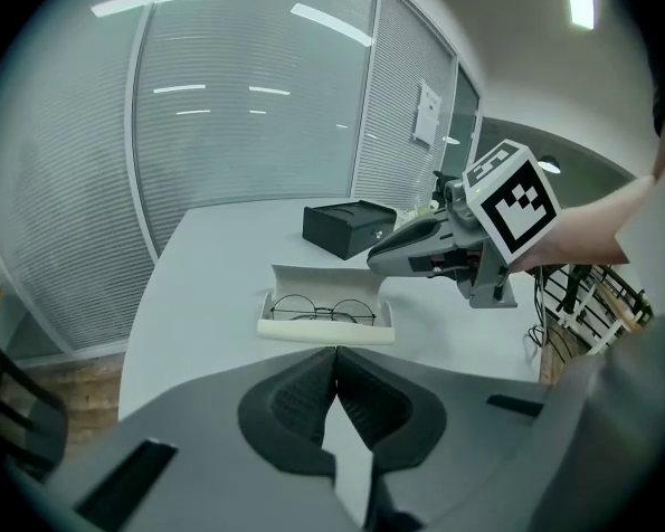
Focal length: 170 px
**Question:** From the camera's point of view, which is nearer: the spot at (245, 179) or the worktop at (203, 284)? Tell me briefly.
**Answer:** That's the worktop at (203, 284).

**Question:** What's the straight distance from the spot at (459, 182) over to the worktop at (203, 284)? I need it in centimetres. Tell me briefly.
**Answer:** About 38.5 centimeters.

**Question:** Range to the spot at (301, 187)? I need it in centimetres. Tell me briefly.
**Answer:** Roughly 84.5 centimeters.

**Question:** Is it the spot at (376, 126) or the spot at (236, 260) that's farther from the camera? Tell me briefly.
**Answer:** Probably the spot at (376, 126).

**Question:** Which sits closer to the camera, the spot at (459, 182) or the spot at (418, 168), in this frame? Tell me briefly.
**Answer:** Looks like the spot at (459, 182).

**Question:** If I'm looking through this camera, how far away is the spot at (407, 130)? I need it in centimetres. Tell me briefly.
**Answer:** The camera is 101.2 centimeters from the spot at (407, 130).

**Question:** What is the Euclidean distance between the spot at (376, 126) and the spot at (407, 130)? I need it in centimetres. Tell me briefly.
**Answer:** The distance is about 35.2 centimeters.

